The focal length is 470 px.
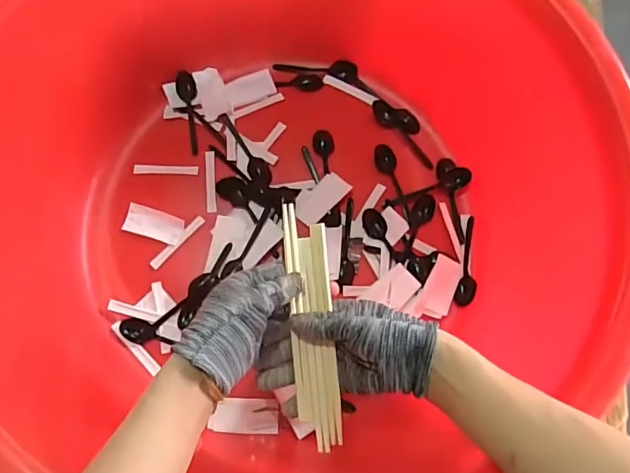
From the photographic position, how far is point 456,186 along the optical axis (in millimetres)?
652

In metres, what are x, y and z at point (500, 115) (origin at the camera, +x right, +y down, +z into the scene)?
(0.226, -0.148, 0.590)

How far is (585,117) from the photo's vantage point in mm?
488

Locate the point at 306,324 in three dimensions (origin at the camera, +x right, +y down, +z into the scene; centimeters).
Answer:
(-0.7, 7.4, 40.2)

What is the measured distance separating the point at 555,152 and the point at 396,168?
0.660ft

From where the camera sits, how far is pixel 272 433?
55.9 cm

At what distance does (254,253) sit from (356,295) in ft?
0.465

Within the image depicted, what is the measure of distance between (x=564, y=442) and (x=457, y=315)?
11.52 inches

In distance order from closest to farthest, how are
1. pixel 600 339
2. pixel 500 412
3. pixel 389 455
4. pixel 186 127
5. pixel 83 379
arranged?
pixel 500 412
pixel 600 339
pixel 389 455
pixel 83 379
pixel 186 127

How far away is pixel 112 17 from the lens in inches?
23.02

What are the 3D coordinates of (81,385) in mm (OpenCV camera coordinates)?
(-298, 190, 594)

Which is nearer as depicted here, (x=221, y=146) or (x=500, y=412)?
(x=500, y=412)

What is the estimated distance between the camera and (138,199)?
0.643 m

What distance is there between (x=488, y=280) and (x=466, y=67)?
268 millimetres

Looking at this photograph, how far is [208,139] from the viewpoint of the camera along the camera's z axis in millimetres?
665

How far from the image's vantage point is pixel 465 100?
2.049 ft

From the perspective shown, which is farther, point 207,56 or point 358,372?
point 207,56

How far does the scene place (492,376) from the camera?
0.360 m

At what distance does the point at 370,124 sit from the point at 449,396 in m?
0.417

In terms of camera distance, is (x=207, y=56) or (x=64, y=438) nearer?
(x=64, y=438)

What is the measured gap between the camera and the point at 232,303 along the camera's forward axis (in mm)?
370

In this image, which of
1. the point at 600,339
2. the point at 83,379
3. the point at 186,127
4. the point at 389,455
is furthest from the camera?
the point at 186,127

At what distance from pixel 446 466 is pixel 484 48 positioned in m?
0.473
